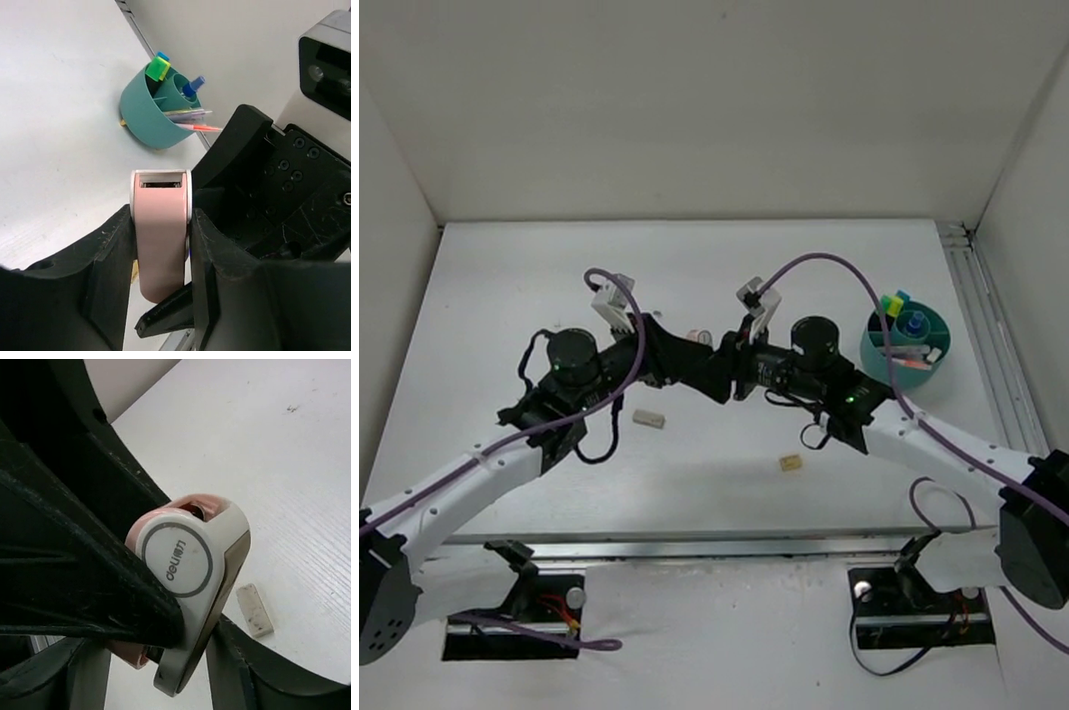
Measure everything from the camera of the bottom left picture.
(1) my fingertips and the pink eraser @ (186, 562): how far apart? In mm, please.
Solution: Approximately 64 mm.
